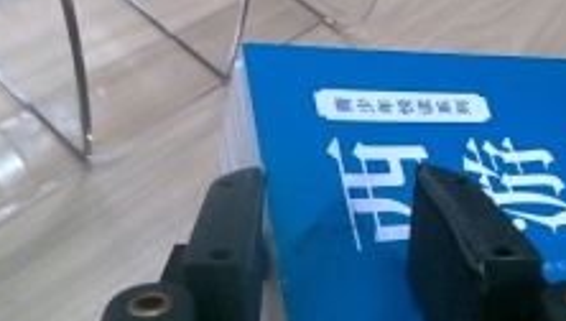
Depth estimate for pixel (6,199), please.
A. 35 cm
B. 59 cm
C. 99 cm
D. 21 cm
D.
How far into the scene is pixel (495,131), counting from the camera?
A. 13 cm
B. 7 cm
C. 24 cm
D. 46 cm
A.
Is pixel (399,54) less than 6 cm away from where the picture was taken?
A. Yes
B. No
B.
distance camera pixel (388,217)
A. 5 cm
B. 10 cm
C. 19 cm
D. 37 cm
B.
